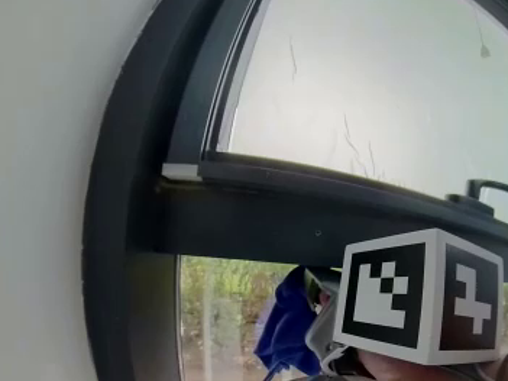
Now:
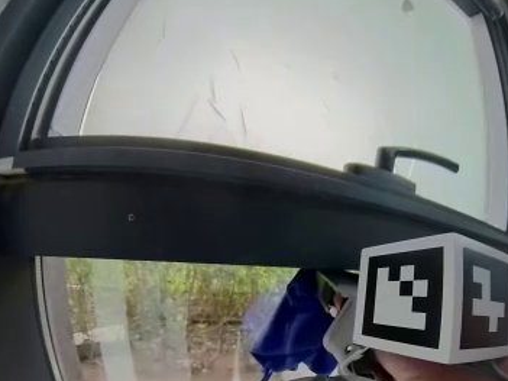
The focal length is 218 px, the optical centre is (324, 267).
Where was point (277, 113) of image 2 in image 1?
[394, 149]
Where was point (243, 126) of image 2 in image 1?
[372, 160]
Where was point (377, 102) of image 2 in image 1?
[461, 136]
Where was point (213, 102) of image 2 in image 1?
[347, 137]
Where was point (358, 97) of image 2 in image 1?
[448, 134]
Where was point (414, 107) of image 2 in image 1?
[487, 139]
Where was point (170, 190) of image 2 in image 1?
[346, 214]
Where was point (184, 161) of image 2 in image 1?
[359, 193]
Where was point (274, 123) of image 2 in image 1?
[393, 158]
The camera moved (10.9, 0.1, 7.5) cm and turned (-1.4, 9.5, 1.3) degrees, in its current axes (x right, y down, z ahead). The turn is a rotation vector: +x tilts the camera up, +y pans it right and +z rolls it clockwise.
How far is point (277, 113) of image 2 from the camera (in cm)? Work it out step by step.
Match in image 1: (394, 149)
Lens distortion: too large to triangulate
Depth by eye ~ 23.2 cm
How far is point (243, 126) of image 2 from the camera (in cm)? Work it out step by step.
Match in image 1: (372, 160)
Lens distortion: too large to triangulate
Depth by eye ~ 21.9 cm
